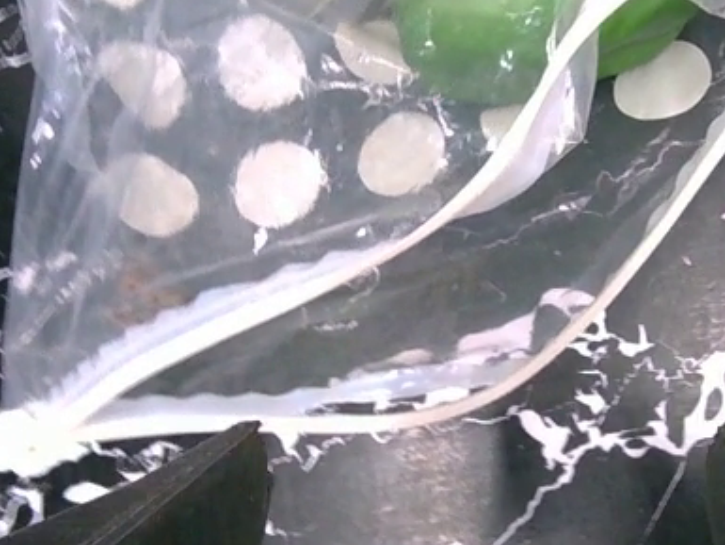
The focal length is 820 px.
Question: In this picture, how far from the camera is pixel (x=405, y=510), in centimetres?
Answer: 24.8

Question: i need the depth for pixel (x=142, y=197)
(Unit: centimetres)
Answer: 27.3

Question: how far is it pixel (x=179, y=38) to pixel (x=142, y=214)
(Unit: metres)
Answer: 0.061

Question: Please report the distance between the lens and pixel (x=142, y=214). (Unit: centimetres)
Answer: 27.1

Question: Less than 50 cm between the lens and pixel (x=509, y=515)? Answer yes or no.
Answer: yes

